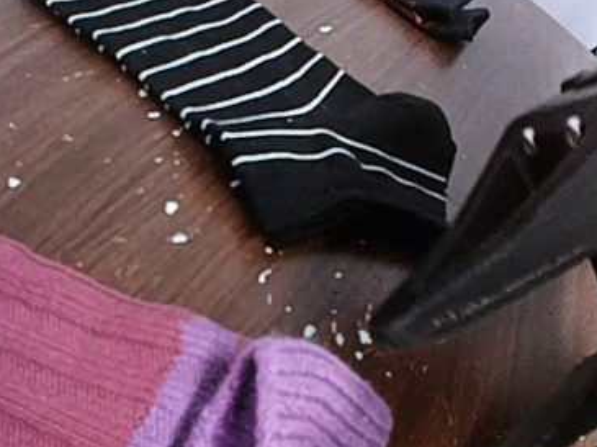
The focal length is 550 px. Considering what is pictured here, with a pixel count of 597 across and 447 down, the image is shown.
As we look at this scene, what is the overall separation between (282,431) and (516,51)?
351mm

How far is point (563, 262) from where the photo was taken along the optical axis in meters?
0.10

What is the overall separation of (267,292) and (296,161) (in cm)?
4.2

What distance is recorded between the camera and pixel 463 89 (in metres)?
0.27

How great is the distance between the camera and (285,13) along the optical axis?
0.23 m

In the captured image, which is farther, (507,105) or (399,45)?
(507,105)

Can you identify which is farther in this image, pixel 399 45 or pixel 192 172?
pixel 399 45

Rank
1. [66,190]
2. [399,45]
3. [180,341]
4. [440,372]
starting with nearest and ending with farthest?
1. [180,341]
2. [66,190]
3. [440,372]
4. [399,45]

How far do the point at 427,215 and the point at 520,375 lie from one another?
60 mm

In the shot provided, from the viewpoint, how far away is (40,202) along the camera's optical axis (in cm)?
12.4

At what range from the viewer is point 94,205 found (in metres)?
0.13

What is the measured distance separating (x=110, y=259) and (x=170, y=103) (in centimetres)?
5.8

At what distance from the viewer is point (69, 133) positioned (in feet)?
0.47

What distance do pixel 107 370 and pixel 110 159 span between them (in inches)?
2.59

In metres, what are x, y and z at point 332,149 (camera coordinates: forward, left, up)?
(0.172, -0.011, 0.023)

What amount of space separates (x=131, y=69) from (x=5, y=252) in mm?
80

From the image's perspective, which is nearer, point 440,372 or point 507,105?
point 440,372

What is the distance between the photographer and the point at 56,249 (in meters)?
0.12

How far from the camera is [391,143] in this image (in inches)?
7.49

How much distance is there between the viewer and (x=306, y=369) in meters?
0.10

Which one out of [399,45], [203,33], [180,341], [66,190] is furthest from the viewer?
[399,45]

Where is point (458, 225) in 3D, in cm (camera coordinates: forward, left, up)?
(12.8, -3.8, 0.0)

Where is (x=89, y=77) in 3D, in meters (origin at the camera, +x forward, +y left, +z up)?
(0.158, 0.063, 0.046)
